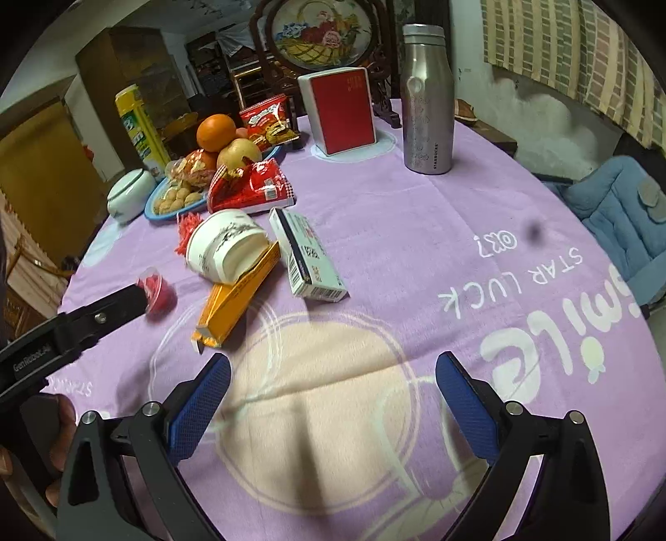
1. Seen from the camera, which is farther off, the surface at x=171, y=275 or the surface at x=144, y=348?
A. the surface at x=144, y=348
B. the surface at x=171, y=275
B
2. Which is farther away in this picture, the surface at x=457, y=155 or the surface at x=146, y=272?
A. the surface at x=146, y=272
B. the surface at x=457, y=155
B
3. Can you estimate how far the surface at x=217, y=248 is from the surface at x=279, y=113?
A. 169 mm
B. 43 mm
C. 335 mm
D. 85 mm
C
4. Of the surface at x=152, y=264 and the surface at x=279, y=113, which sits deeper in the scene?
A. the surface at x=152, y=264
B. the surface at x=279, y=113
B
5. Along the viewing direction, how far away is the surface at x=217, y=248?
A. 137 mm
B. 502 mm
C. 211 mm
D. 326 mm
C
